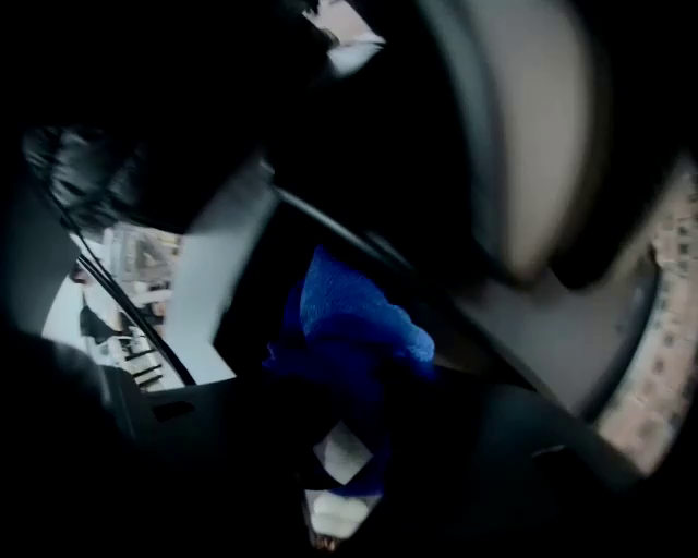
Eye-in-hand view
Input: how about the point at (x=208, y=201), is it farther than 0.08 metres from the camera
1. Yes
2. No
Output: 1
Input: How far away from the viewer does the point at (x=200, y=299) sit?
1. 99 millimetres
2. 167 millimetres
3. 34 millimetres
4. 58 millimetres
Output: 2
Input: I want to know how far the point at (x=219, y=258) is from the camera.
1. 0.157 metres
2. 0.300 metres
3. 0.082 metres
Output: 1
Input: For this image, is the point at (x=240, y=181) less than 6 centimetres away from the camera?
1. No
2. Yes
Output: 1
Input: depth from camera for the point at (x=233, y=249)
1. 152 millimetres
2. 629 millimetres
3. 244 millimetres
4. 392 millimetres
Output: 1
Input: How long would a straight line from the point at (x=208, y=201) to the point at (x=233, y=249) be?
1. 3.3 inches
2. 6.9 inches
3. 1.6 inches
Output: 1
